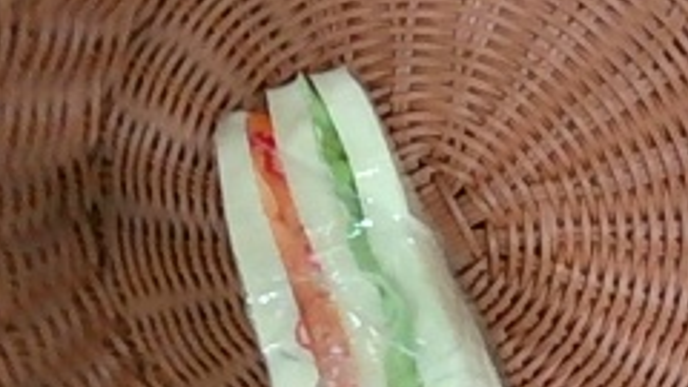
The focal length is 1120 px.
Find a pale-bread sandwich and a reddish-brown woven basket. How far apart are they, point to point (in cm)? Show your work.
Pale-bread sandwich: at (371, 348), depth ≈ 27.6 cm
Reddish-brown woven basket: at (683, 58), depth ≈ 33.0 cm
Difference across the image ≈ 11.8 cm
Depth difference = 33.0 − 27.6 = 5.4 cm
Distance = √(difference across the image² + depth difference²) = √(11.8² + 5.4²) = 13.0 cm
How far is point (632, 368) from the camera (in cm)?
35.1
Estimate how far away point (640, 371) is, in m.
0.350
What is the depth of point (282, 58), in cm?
34.2
